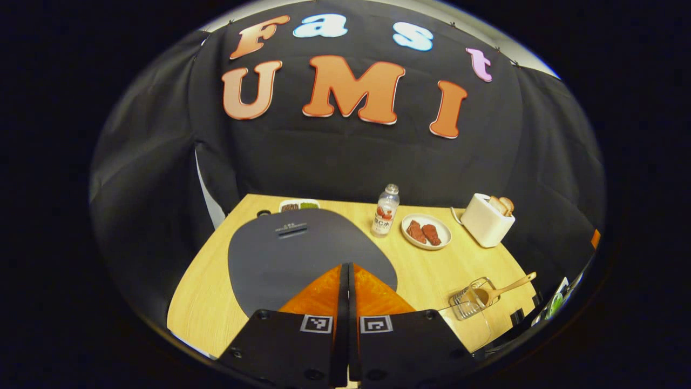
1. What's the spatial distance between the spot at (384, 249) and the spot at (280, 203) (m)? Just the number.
0.44
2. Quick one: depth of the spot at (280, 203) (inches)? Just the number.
26
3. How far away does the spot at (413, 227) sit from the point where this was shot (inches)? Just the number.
22
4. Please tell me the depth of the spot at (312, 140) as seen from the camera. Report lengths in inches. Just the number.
24
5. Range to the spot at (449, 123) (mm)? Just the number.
554
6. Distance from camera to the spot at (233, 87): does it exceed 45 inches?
no
